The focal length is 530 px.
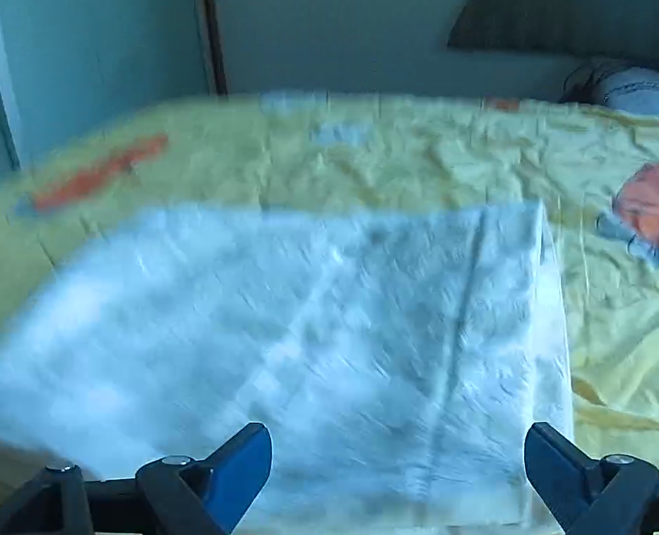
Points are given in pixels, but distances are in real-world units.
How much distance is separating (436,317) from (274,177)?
0.336 meters

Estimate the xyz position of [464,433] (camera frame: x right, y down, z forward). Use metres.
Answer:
(0.047, 0.058, 0.175)

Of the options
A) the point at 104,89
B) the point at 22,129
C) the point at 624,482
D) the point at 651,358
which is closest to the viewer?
the point at 624,482

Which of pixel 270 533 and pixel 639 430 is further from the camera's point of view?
pixel 639 430

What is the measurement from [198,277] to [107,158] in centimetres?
48.4

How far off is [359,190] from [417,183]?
52mm

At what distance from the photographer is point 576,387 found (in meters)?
0.228

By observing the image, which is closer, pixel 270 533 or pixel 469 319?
pixel 270 533

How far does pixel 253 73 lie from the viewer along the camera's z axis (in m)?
1.586

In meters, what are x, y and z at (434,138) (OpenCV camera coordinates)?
(0.115, -0.147, 0.577)

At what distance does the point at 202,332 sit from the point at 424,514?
156 millimetres

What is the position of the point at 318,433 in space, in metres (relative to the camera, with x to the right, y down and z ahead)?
(-0.005, 0.064, 0.197)

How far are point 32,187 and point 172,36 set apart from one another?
3.105 ft

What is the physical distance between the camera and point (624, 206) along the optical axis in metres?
0.385

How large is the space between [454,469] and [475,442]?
13 mm

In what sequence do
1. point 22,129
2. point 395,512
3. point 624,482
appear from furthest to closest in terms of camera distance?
point 22,129, point 395,512, point 624,482

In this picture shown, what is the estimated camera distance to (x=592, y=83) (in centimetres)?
108.9

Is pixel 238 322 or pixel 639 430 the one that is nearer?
pixel 639 430

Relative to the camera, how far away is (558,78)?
3.989 ft

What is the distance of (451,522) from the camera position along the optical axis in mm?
150

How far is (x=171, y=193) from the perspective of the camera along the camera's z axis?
53.9cm

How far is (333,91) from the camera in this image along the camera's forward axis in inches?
59.56

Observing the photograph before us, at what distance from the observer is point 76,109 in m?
1.131
